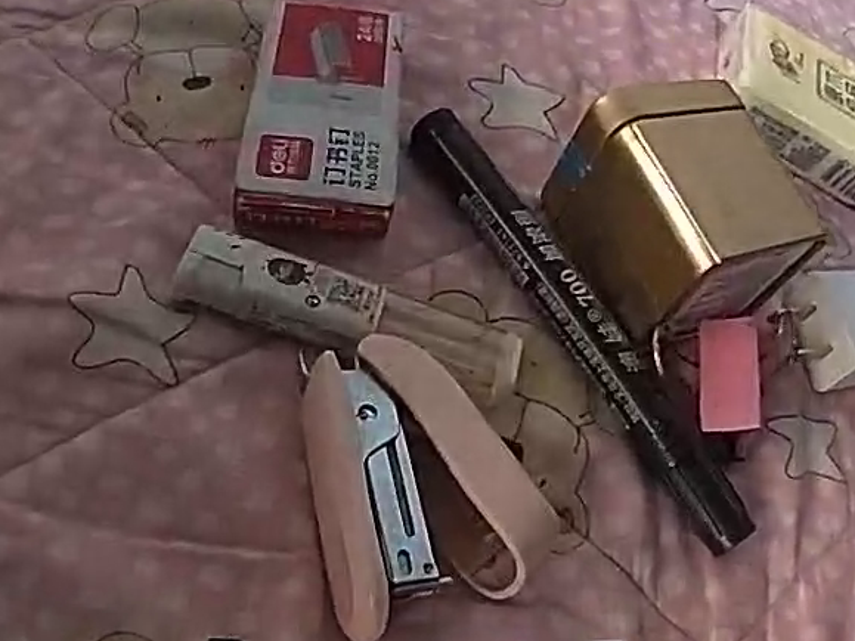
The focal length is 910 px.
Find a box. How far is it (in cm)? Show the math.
Pixel: (321, 132)
Endpoints: (248, 112), (398, 127)
Size in the image = √((398 − 248)² + (127 − 112)²) = 151 px
True size ≈ 3.7 cm
Depth = focal length × true size ÷ size in the image = 910 × 3.7 ÷ 151 = 22.3 cm
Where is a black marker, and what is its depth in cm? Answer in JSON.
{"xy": [674, 451], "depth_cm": 20.7}
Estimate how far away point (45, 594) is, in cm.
16.8
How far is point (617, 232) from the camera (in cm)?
21.3
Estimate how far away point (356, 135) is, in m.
0.214
